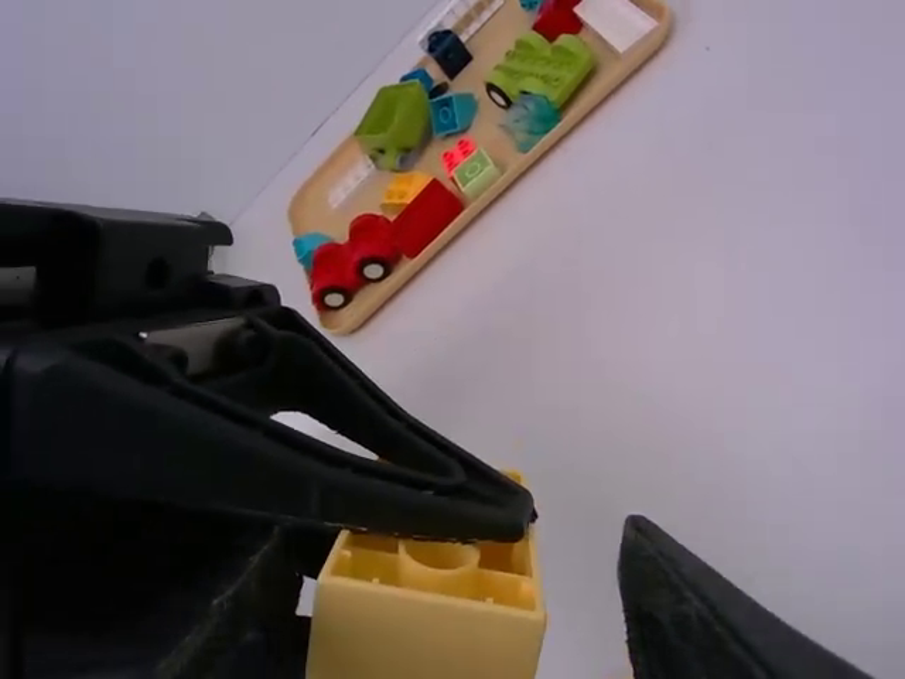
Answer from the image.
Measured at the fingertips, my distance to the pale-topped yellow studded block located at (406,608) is 19 millimeters.
